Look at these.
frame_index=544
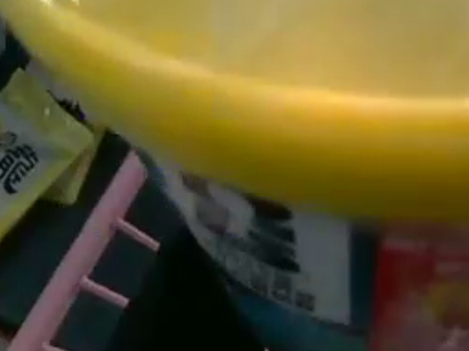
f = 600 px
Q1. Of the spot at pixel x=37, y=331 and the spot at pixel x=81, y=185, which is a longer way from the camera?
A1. The spot at pixel x=81, y=185.

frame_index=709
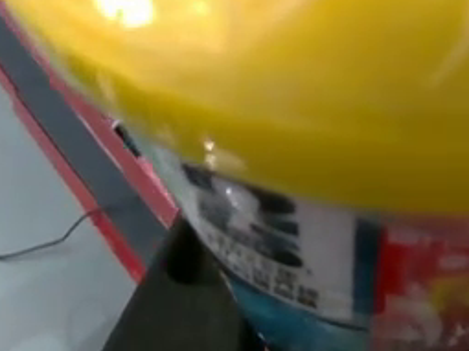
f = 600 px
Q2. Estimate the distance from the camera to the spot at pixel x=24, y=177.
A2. 1.491 m.

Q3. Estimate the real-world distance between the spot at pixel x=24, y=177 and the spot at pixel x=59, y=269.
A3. 0.238 m.

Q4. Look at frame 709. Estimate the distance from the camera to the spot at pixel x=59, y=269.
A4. 1.407 m.

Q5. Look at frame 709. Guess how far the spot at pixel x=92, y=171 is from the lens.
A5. 1.405 m.

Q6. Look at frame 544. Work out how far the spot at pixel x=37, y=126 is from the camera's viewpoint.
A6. 0.528 m.

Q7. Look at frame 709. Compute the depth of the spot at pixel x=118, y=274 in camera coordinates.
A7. 1.375 m.

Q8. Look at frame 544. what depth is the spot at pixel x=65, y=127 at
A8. 0.512 m.

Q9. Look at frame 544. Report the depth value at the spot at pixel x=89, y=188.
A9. 0.500 m.

